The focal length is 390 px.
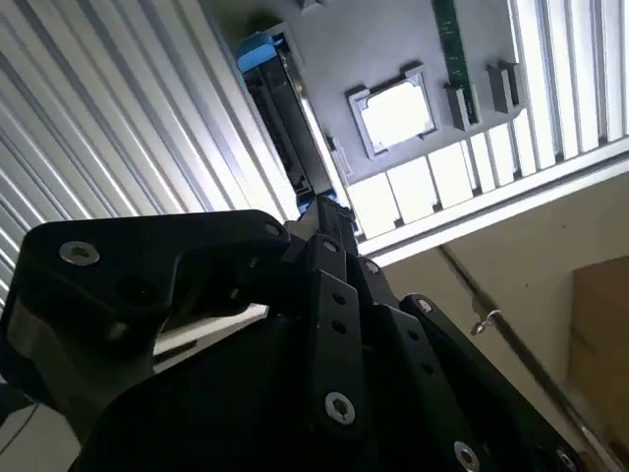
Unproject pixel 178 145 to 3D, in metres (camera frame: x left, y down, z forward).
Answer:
(0.114, -0.076, 0.330)

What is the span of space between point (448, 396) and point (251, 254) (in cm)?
5.9

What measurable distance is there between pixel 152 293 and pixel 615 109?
412mm

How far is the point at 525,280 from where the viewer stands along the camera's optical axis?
1406 mm

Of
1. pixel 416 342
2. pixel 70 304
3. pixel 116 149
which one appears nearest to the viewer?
pixel 70 304

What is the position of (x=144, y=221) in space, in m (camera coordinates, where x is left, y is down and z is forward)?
(0.039, -0.003, 0.090)

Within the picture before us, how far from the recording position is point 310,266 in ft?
0.354

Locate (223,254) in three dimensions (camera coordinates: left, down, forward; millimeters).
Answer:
(23, 5, 99)

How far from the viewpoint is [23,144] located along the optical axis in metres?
0.323

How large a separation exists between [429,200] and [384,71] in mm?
126

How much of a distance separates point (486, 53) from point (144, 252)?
1.034ft

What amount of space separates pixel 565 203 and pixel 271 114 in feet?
4.552

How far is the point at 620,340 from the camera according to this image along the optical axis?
4.007 ft

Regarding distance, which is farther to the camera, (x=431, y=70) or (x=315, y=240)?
(x=431, y=70)

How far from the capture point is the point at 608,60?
0.317m

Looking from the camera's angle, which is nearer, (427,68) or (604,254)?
(427,68)

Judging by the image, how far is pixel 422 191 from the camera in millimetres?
362

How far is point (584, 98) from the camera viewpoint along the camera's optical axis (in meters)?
0.330

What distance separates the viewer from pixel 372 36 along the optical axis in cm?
29.4

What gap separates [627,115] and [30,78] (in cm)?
49.9

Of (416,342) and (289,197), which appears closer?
(416,342)

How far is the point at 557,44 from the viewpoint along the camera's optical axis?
30.9cm

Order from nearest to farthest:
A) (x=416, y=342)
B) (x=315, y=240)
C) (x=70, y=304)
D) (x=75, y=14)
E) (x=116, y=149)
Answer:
(x=70, y=304), (x=416, y=342), (x=315, y=240), (x=75, y=14), (x=116, y=149)
